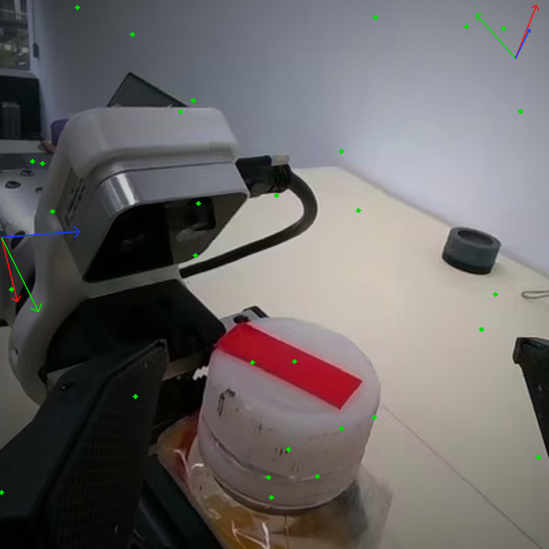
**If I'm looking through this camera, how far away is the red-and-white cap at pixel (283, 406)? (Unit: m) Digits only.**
0.105

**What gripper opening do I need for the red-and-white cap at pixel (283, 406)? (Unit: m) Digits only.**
0.036

